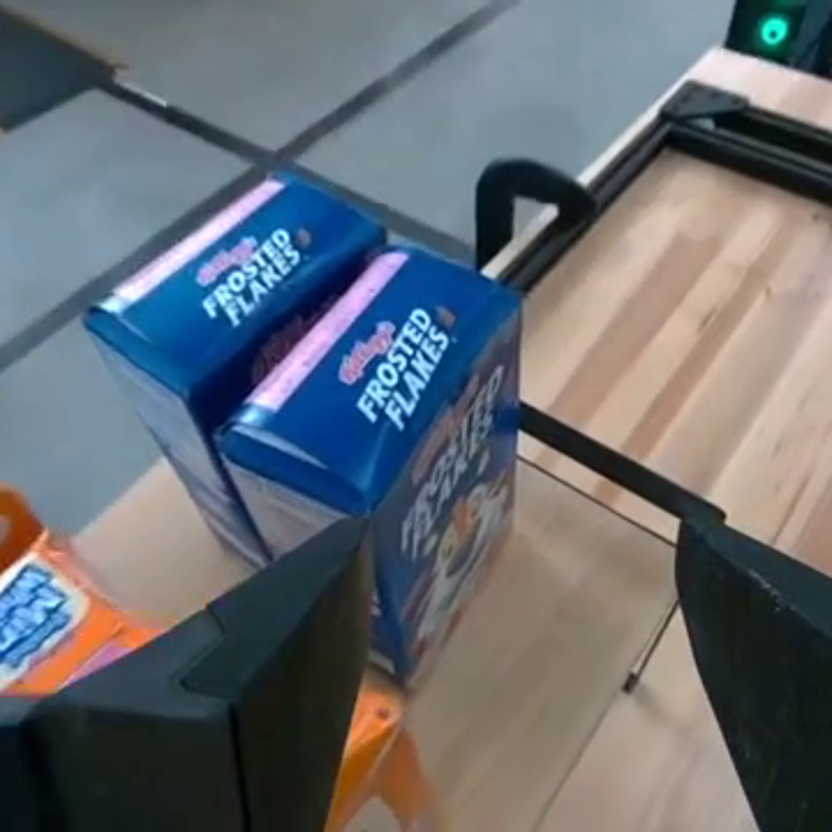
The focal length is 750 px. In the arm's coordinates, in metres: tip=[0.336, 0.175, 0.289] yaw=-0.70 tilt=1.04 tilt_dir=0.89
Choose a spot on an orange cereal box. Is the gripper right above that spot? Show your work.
Orange cereal box: pixel (38, 632)
Going straight down, the gripper lands at: (524, 804)
Offset right in the image ~ -0.089 m
Offset up in the image ~ 0.001 m
Image right, in the arm's axes = (cos(yaw), sin(yaw)) = (cos(-0.70), sin(-0.70)) = (0.765, -0.644)
Image up, in the arm's axes = (-sin(yaw), cos(yaw)) = (0.644, 0.765)
Move = offset right * image right + offset up * image up = -0.089 * (0.765, -0.644) + 0.001 * (0.644, 0.765) = (-0.067, 0.058) m
New position = tip + move = (0.336, 0.175) + (-0.067, 0.058) = (0.269, 0.233) m
Length of the move = sqrt((-0.067)**2 + 0.058**2) = 0.089 m
Lined up (within 0.02 m)? 0.089 >= 0.02, so no
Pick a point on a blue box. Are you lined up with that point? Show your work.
Blue box: pixel (209, 315)
Going straight down, the gripper lands at: (524, 804)
Offset right in the image ~ -0.073 m
Offset up in the image ~ 0.079 m
Image right, in the arm's axes = (cos(yaw), sin(yaw)) = (cos(-0.70), sin(-0.70)) = (0.765, -0.644)
Image up, in the arm's axes = (-sin(yaw), cos(yaw)) = (0.644, 0.765)
Move = offset right * image right + offset up * image up = -0.073 * (0.765, -0.644) + 0.079 * (0.644, 0.765) = (-0.005, 0.107) m
New position = tip + move = (0.336, 0.175) + (-0.005, 0.107) = (0.331, 0.282) m
Length of the move = sqrt((-0.005)**2 + 0.107**2) = 0.107 m
Lined up (within 0.02 m)? 0.107 >= 0.02, so no
